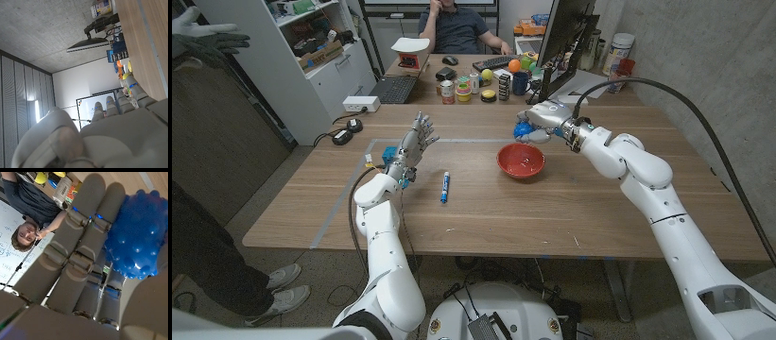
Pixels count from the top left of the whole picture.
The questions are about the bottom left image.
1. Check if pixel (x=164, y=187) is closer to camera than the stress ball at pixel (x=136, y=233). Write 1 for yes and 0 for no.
0
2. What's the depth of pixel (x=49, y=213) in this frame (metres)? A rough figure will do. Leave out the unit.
1.57
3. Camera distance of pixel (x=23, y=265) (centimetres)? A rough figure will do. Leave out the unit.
203
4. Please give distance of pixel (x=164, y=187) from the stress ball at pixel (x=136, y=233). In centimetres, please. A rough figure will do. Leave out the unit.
30
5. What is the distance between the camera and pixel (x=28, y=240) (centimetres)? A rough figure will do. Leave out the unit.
160
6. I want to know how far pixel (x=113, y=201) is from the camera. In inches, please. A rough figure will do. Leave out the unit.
4
